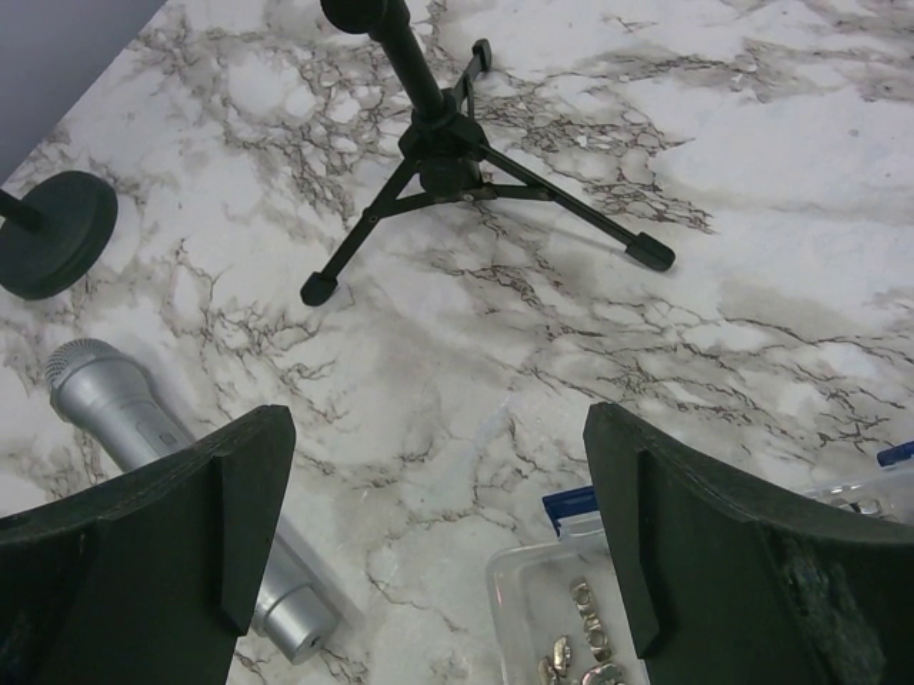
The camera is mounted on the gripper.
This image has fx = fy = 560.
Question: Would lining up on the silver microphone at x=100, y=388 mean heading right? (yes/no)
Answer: no

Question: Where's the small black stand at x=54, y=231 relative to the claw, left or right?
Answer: left

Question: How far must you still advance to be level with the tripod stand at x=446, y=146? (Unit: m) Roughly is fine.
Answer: 0.16 m

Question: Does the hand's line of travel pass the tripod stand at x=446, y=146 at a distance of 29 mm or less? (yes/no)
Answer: yes

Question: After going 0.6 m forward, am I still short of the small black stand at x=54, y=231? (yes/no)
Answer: no

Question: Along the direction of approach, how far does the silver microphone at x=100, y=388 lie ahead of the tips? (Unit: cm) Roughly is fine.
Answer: 10 cm

